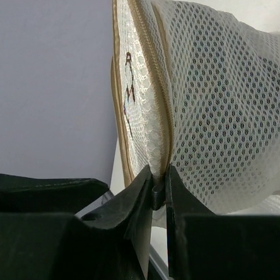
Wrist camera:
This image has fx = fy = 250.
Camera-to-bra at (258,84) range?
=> 14.8 cm
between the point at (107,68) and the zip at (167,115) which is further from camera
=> The point at (107,68)
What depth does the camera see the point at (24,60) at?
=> 62.2 cm
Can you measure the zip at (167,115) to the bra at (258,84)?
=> 7.2 cm
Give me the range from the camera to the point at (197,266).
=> 2.9 cm
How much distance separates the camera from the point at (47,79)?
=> 65.0 cm
